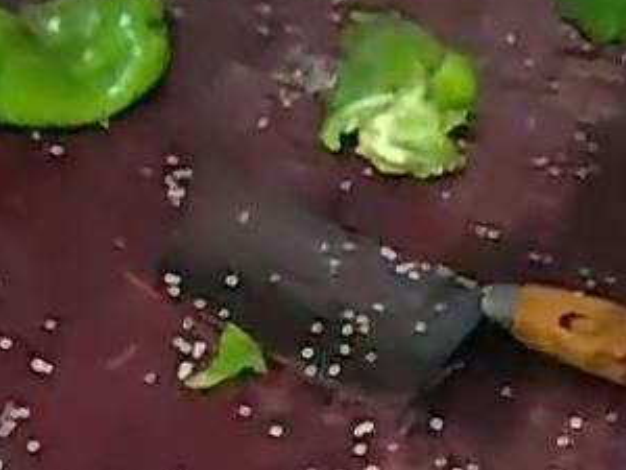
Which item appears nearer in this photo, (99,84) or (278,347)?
(278,347)

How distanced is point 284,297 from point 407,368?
0.070 metres

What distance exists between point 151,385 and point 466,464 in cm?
14.4

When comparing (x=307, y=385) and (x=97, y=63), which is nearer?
(x=307, y=385)

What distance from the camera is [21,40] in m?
0.702

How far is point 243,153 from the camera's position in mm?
704

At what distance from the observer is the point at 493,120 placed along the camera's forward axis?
0.711 metres

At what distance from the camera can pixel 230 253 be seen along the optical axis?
644mm

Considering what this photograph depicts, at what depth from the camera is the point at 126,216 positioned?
26.45 inches

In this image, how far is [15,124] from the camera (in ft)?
2.304

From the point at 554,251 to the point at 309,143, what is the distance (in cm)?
13.9

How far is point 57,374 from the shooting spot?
607 millimetres

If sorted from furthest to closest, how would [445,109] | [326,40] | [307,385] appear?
[326,40] → [445,109] → [307,385]

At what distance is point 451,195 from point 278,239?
95mm

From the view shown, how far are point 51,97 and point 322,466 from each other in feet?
0.852

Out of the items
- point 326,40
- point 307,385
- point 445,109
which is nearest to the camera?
point 307,385

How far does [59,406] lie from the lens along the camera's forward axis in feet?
1.944

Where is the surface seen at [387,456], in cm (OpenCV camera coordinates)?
(3.1, 9.1, 56.1)

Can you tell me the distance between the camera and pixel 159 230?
0.662m

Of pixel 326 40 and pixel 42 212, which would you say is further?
pixel 326 40

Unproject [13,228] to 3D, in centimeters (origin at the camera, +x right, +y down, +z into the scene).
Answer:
(-14.5, -0.3, 67.1)

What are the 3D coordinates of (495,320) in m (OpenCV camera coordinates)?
(0.081, 0.038, 0.596)

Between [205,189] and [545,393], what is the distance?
0.687ft
